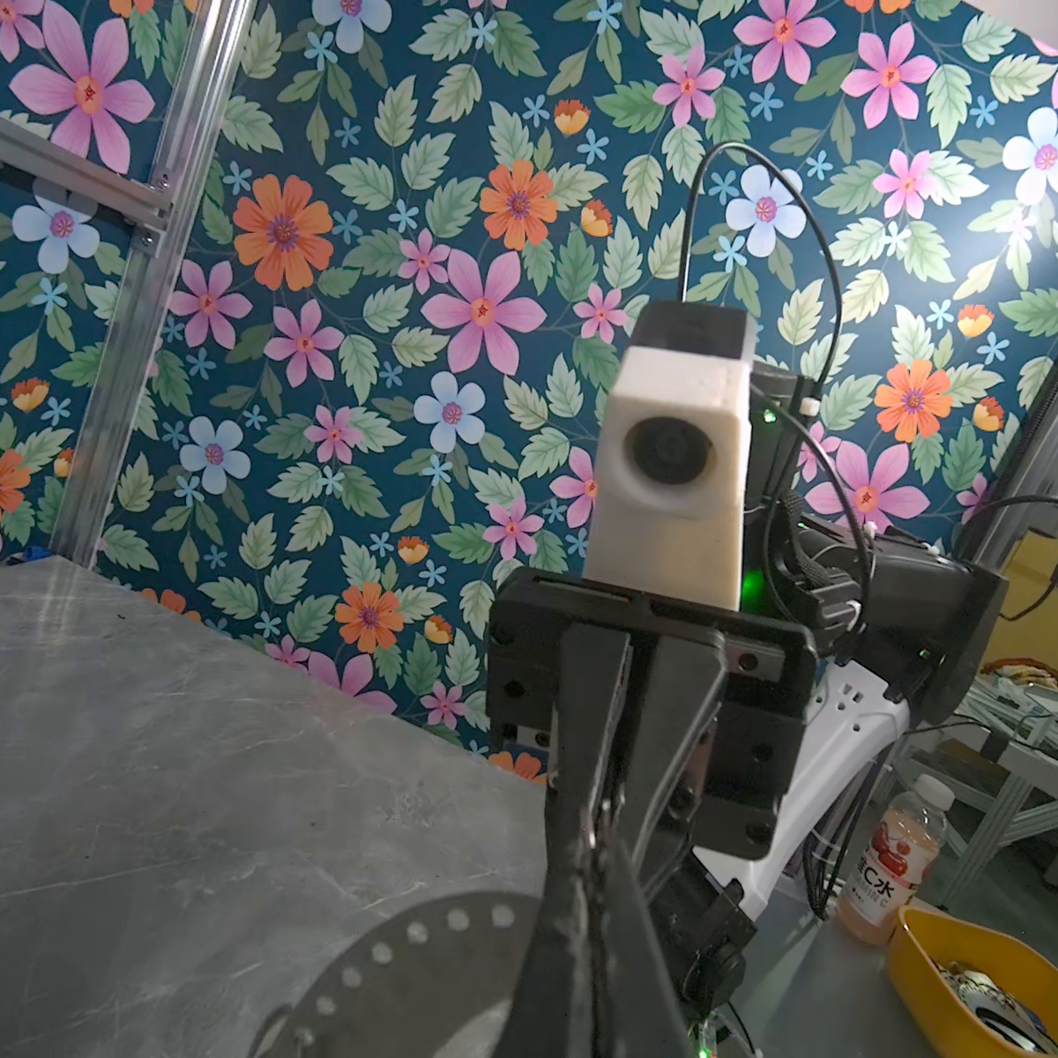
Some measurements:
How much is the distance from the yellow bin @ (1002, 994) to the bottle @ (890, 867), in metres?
Approx. 0.212 metres.
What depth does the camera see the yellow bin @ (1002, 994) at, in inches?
Approx. 27.9 inches.
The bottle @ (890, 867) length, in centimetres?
Approx. 18.2 centimetres.
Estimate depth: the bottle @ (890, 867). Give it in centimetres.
Approx. 69.1 centimetres.
